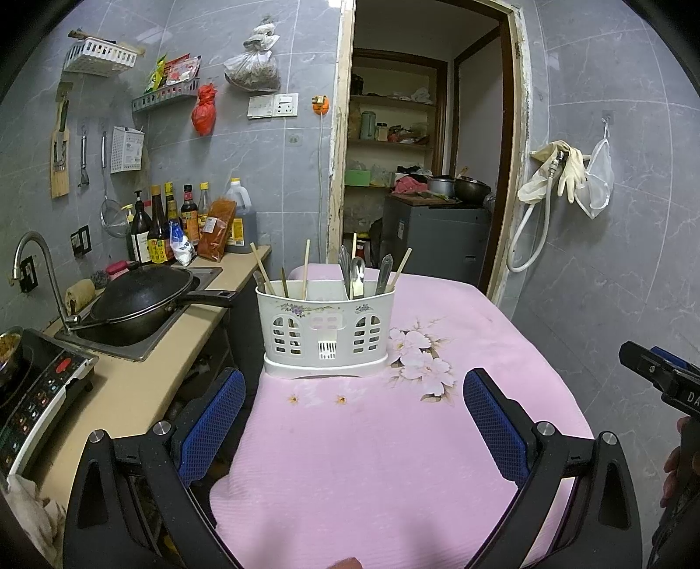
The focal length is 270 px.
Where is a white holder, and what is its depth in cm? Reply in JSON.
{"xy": [324, 335], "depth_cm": 34.2}
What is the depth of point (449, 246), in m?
1.348
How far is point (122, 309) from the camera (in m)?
0.411
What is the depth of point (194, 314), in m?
0.493
